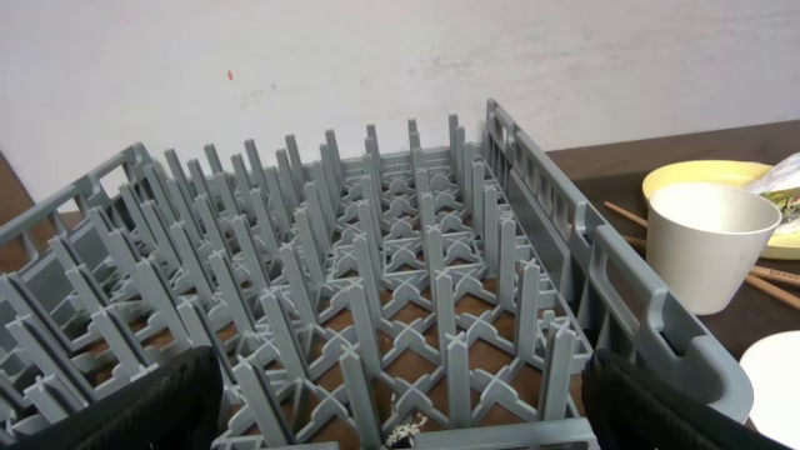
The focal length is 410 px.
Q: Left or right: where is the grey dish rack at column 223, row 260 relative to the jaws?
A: left
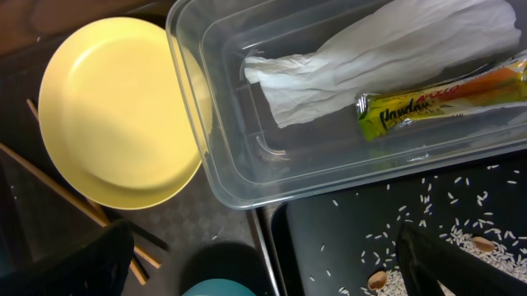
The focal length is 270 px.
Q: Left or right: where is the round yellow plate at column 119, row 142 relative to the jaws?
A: left
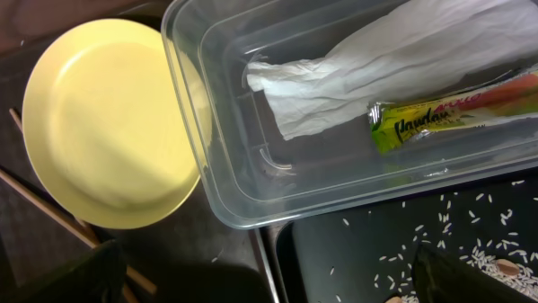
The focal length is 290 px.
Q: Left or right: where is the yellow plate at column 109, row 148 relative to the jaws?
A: left
